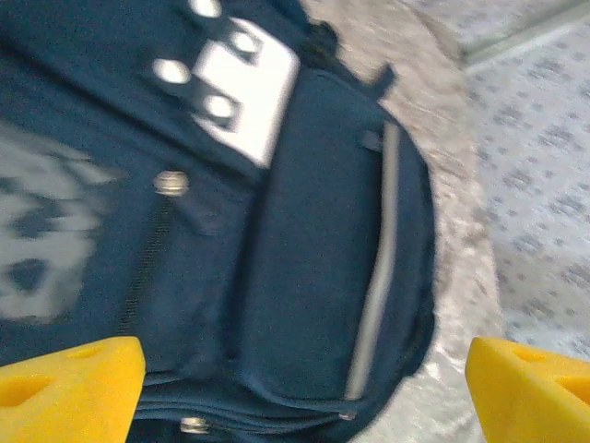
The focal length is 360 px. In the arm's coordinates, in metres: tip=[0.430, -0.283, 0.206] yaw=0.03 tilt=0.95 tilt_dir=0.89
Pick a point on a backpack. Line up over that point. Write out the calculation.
Backpack: pixel (313, 231)
Where the gripper would land: (140, 326)
Offset right in the image ≈ 0.112 m
Offset up in the image ≈ 0.061 m
Image right, in the arm's axes = (cos(yaw), sin(yaw)) = (cos(0.03), sin(0.03)) = (1.000, 0.030)
Image up, in the arm's axes = (-sin(yaw), cos(yaw)) = (-0.030, 1.000)
Move = offset right * image right + offset up * image up = 0.112 * (1.000, 0.030) + 0.061 * (-0.030, 1.000) = (0.110, 0.064) m
Goal = tip + move = (0.430, -0.283) + (0.110, 0.064) = (0.540, -0.219) m
Length of the move = sqrt(0.110^2 + 0.064^2) = 0.127 m
Lined up already (within 0.02 m)? 0.127 >= 0.02, so no
